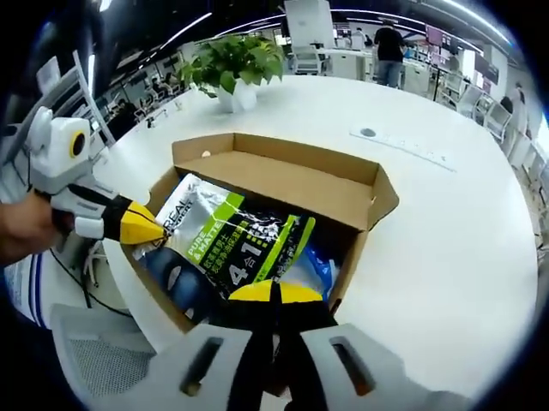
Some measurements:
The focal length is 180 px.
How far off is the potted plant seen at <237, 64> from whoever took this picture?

Approximately 0.431 meters.

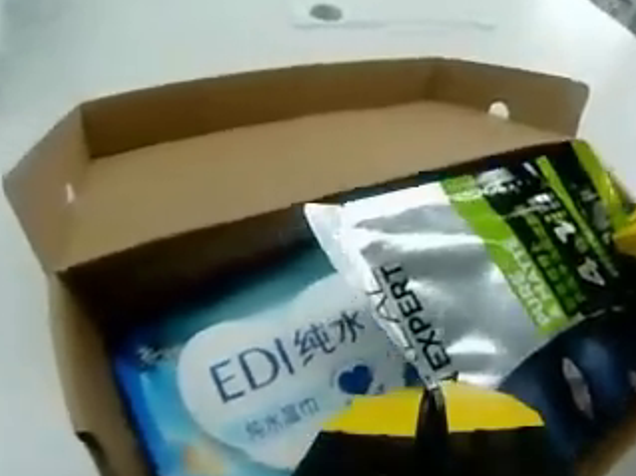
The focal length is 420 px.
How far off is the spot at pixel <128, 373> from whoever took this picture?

Approximately 0.178 meters.

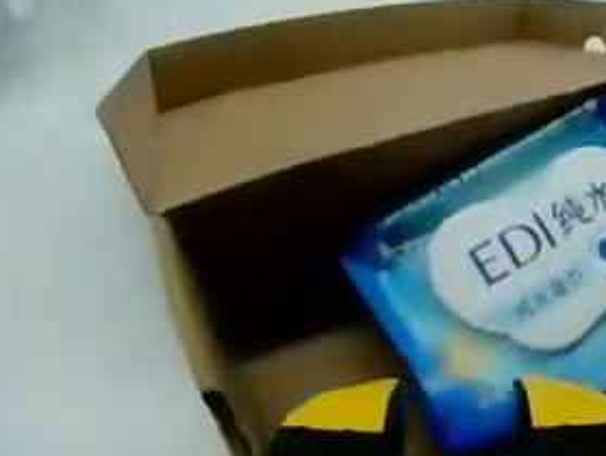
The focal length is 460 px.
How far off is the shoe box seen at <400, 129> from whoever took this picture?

Approximately 0.170 meters.

